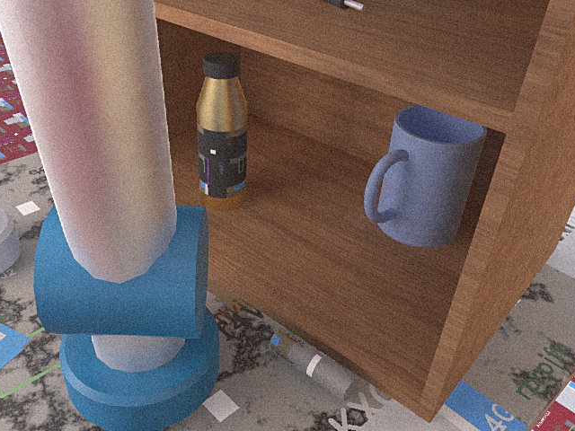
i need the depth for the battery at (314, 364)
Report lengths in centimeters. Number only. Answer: 37.8
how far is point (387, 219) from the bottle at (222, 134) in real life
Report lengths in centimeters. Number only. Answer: 16.2
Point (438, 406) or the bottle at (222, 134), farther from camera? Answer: bottle at (222, 134)
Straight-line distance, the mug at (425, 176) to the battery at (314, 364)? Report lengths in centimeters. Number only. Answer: 18.3
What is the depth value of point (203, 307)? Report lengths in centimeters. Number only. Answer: 34.7
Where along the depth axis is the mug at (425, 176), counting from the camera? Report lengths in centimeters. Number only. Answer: 46.1
